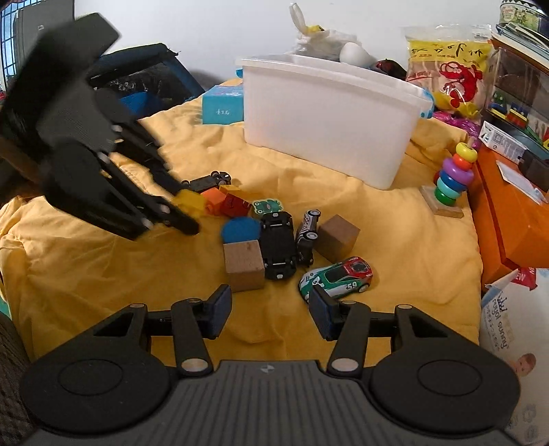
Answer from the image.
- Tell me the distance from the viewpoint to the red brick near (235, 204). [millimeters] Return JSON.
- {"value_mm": 238}
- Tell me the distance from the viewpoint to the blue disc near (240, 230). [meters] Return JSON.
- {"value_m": 0.226}
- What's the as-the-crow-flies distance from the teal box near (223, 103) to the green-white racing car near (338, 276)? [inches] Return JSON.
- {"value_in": 13.9}
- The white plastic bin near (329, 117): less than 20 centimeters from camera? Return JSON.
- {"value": false}
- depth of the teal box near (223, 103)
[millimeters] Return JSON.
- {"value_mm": 395}
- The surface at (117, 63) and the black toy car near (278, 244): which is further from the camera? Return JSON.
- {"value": "surface at (117, 63)"}
